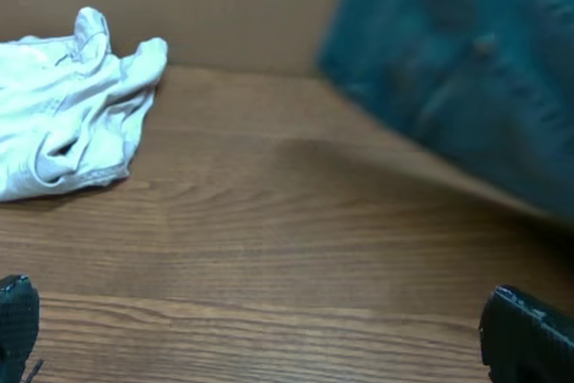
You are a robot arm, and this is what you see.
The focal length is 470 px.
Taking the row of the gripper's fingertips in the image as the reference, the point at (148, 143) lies above it.
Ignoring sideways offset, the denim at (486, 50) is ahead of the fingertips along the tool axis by 21.2cm.
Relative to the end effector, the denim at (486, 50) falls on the right.
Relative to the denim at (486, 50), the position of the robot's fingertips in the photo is lower.
